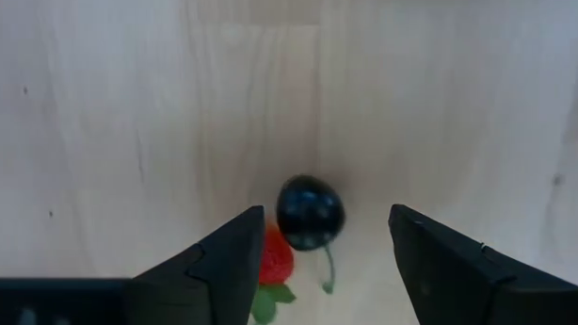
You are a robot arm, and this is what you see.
<question>Which of the glossy black cherry at <309, 213> and pixel <208, 251> is at the front, depth-wise? Reply in plain English.</question>
<answer>Of the glossy black cherry at <309, 213> and pixel <208, 251>, the shallower in depth is pixel <208, 251>.</answer>
<question>Looking at this photo, what's the depth of the red strawberry at <276, 259> (cm)? Reply in plain English.</question>
<answer>The red strawberry at <276, 259> sits 12.0 cm from the camera.</answer>
<question>Find the real distance, not the image one, between the glossy black cherry at <309, 213> and the red strawberry at <276, 259>. Give it in cm. Reply in plain English.</question>
<answer>The vector from the glossy black cherry at <309, 213> to the red strawberry at <276, 259> has a length of 2.5 cm.</answer>
